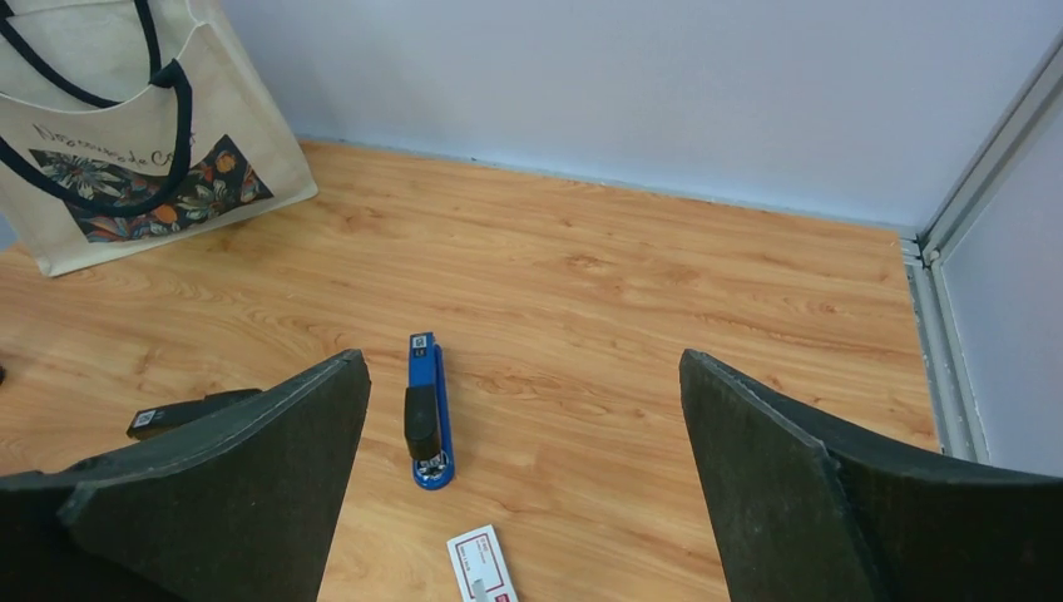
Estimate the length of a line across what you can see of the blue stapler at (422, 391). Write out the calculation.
True size ≈ 14.9 cm
Opposite edges: (416, 333), (434, 489)
Size in pixels = √((434 − 416)² + (489 − 333)²) = 157 px
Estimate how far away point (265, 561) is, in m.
0.090
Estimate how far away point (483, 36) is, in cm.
66.6
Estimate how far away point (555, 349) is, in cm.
56.4
